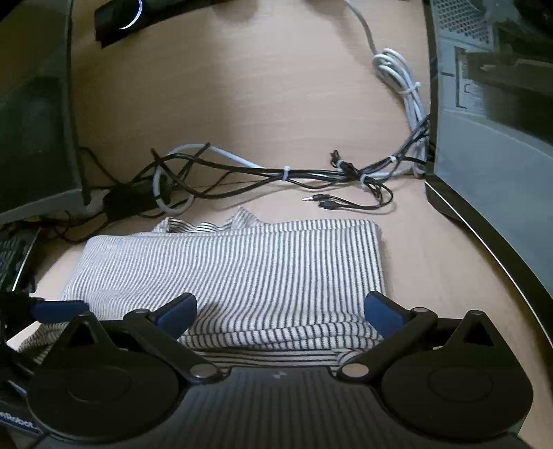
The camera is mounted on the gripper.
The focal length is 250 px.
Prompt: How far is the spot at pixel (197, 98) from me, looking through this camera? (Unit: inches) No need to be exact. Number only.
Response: 13

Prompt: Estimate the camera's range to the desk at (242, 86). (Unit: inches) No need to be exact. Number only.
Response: 13

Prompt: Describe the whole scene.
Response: A folded piece of fabric with thin dark and light stripes lies on a light tan surface, with black gripper fingers in front of it that have blue parts. Behind it are tangled black and grey cables, including a coiled grey one. Parts of dark electronic equipment that look like screens stand on the left and right.

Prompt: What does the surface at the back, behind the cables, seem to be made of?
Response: It seems to be made of wood or a wood-look laminate.

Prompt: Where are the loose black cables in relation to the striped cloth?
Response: Behind the striped cloth

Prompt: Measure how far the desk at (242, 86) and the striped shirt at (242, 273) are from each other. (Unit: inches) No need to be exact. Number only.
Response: 11

